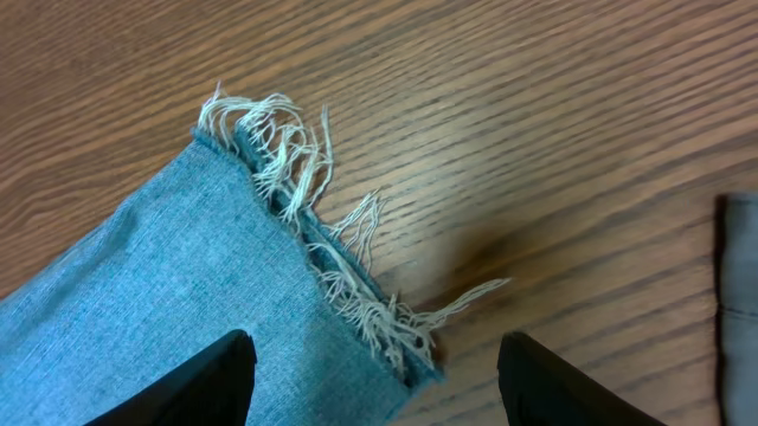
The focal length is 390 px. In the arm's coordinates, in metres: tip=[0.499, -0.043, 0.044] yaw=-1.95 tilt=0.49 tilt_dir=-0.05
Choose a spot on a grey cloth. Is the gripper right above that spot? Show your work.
Grey cloth: at (740, 249)
Where the gripper would land: (398, 308)
Offset right in the picture ~ 0.108 m
Offset up in the picture ~ 0.025 m
Picture right, in the arm's axes = (cos(yaw), sin(yaw)) = (cos(-1.95), sin(-1.95)) = (-0.370, -0.929)
Picture up, in the arm's axes = (-sin(yaw), cos(yaw)) = (0.929, -0.370)
Move = offset right * picture right + offset up * picture up = 0.108 * (-0.370, -0.929) + 0.025 * (0.929, -0.370) = (-0.017, -0.110) m
Target = tip + move = (0.499, -0.043) + (-0.017, -0.110) = (0.482, -0.153) m
Length of the move = sqrt((-0.017)**2 + (-0.110)**2) = 0.111 m
Lined up (within 0.02 m)? 0.111 >= 0.02, so no
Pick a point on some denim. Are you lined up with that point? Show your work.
Denim: at (191, 270)
Where the gripper would land: (398, 308)
Offset right in the picture ~ -0.089 m
Offset up in the picture ~ 0.012 m
Picture right, in the arm's axes = (cos(yaw), sin(yaw)) = (cos(-1.95), sin(-1.95)) = (-0.370, -0.929)
Picture up, in the arm's axes = (-sin(yaw), cos(yaw)) = (0.929, -0.370)
Move = offset right * picture right + offset up * picture up = -0.089 * (-0.370, -0.929) + 0.012 * (0.929, -0.370) = (0.044, 0.078) m
Target = tip + move = (0.499, -0.043) + (0.044, 0.078) = (0.543, 0.035) m
Length of the move = sqrt(0.044**2 + 0.078**2) = 0.090 m
Lined up (within 0.02 m)? 0.090 >= 0.02, so no
